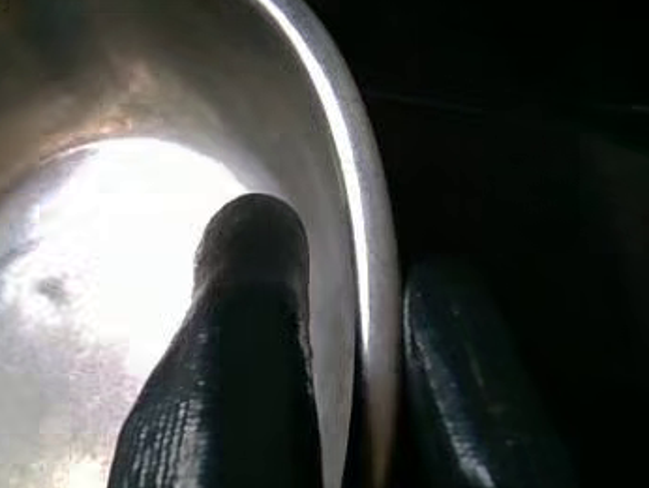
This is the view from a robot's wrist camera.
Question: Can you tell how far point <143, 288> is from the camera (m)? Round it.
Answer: 0.15 m from the camera.

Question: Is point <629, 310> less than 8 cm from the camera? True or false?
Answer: false

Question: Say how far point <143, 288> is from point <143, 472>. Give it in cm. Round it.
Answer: That's roughly 9 cm.

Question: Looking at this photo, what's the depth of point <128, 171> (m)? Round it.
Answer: 0.17 m.

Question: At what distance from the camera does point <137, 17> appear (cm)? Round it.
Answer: About 15 cm from the camera.

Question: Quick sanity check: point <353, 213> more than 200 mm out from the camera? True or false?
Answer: false

